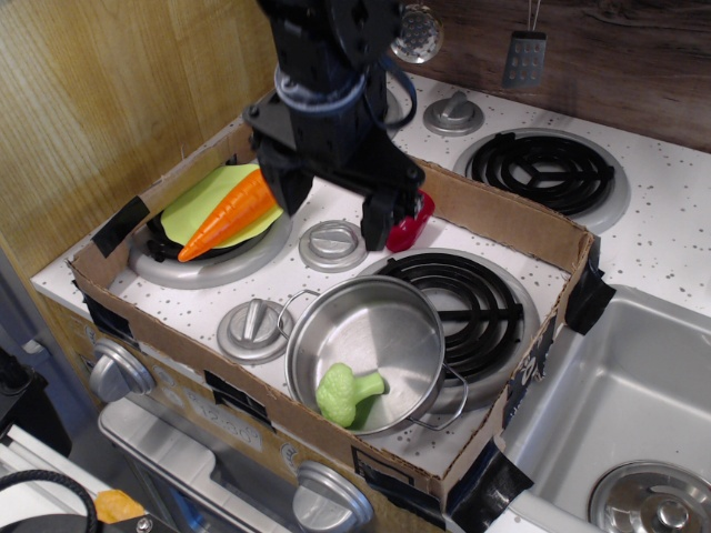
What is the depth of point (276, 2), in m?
0.268
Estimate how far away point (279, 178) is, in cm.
35.9
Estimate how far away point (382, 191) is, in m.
0.332
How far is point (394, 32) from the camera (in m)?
0.285
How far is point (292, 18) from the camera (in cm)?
26.2
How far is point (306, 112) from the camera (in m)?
0.289
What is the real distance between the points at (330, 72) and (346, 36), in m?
0.022
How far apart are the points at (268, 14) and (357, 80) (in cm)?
4.5
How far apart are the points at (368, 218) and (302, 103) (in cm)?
7.8
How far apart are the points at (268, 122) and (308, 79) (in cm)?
6.4
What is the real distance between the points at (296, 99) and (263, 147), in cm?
7.0
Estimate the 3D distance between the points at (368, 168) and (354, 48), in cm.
6.9
